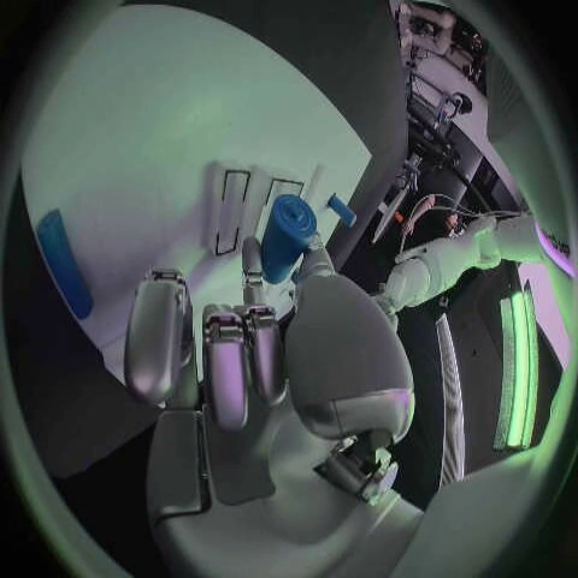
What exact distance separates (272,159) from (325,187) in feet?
0.318

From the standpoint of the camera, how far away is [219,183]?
0.285ft

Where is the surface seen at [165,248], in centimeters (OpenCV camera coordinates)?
(-8.2, -2.2, 9.1)

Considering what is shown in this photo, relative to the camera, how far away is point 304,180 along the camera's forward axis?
15.5 centimetres

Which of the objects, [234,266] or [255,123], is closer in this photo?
[255,123]

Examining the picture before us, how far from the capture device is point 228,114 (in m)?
0.069

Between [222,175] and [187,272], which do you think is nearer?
[222,175]

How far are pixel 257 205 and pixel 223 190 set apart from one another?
0.099 ft

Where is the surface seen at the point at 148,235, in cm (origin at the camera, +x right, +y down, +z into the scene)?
(-8.4, -2.6, 7.6)

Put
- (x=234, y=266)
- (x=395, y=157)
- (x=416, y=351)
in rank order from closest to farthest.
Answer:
1. (x=234, y=266)
2. (x=395, y=157)
3. (x=416, y=351)

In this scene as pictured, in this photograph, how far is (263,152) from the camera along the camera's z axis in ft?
0.336

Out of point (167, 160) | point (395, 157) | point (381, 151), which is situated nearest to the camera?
point (167, 160)

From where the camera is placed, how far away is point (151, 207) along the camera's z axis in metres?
0.069

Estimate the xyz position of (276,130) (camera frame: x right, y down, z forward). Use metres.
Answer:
(-0.006, -0.093, 0.097)

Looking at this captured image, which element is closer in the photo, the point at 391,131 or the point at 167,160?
the point at 167,160

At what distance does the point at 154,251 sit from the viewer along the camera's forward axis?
0.085m

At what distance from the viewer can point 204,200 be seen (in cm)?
9.4

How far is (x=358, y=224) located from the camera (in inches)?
18.81

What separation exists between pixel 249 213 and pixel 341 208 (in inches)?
5.46

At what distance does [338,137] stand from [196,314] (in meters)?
0.223

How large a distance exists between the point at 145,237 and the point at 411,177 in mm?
1572

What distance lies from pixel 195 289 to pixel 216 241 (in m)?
0.051

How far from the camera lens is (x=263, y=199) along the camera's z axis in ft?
0.366
